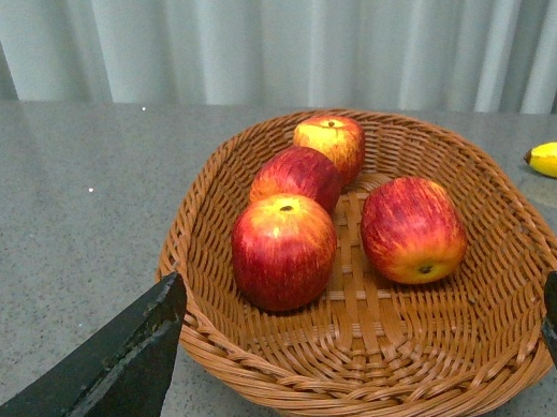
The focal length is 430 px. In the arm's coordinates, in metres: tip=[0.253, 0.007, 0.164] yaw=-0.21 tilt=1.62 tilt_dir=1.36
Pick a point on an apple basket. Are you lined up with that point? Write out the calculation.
Apple basket: at (244, 376)
Going straight down, the gripper lands: below the image
Error right in the image: about -0.037 m
Error up in the image: about 0.037 m
Image right, in the arm's axes = (cos(yaw), sin(yaw)) = (cos(-0.21), sin(-0.21)) = (0.978, -0.208)
Image up, in the arm's axes = (-sin(yaw), cos(yaw)) = (0.208, 0.978)
Move = error right * image right + error up * image up = -0.037 * (0.978, -0.208) + 0.037 * (0.208, 0.978) = (-0.028, 0.044) m
Goal = tip + move = (0.253, 0.007) + (-0.028, 0.044) = (0.225, 0.051) m
Distance to move = sqrt((-0.028)^2 + 0.044^2) = 0.052 m
Lined up (within 0.02 m)? 0.052 >= 0.02, so no
